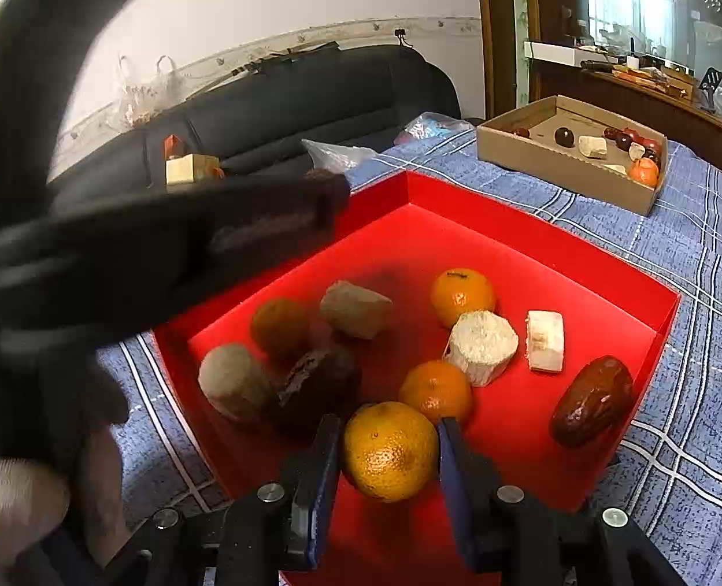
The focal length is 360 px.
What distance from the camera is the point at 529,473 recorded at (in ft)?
0.416

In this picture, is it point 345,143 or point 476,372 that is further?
point 345,143

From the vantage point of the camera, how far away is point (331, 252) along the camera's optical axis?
0.270 meters

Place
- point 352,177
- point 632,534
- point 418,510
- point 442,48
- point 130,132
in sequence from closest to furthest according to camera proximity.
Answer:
point 632,534 < point 418,510 < point 352,177 < point 130,132 < point 442,48

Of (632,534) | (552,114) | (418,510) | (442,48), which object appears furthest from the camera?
(442,48)

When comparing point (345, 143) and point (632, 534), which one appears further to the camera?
point (345, 143)

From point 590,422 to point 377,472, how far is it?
0.094 metres

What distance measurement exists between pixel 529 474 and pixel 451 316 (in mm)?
88

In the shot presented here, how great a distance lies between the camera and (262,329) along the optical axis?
189 mm

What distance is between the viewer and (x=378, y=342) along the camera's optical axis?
19.8 cm

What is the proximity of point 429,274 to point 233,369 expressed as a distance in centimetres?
13.8

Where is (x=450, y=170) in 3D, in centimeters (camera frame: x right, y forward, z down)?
(9.1, 35.2, -13.1)

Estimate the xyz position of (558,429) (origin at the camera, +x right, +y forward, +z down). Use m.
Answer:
(0.086, 0.128, 0.058)

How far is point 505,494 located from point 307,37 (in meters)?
1.406

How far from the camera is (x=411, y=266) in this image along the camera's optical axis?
0.798 feet

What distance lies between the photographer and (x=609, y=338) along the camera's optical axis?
0.170 m

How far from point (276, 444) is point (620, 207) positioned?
1.143 feet

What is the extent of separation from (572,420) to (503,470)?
3.8 centimetres

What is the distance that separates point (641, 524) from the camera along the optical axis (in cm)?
9.3

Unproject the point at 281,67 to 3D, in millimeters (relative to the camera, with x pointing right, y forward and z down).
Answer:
(-274, 994, -757)

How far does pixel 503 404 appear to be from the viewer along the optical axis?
0.155m

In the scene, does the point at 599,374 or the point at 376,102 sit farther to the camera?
the point at 376,102

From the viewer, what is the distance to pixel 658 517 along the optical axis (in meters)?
0.091
